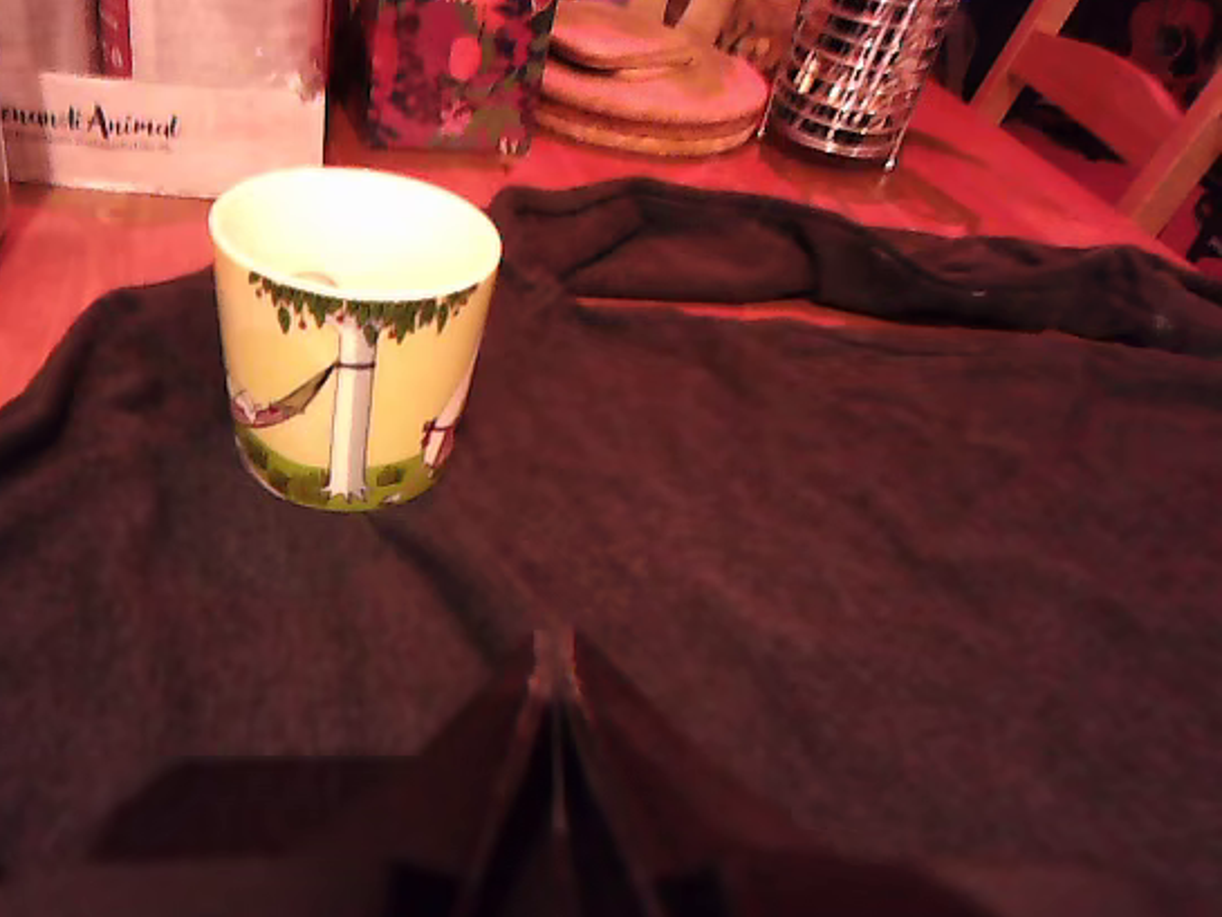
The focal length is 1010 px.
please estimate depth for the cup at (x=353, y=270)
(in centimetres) around 33.2 centimetres
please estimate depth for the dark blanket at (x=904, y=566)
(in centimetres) around 33.1 centimetres
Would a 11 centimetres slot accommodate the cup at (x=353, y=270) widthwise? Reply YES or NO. YES
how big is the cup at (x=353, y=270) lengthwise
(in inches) around 4.3 inches
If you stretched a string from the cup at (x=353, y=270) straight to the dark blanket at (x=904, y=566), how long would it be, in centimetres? around 20.4 centimetres
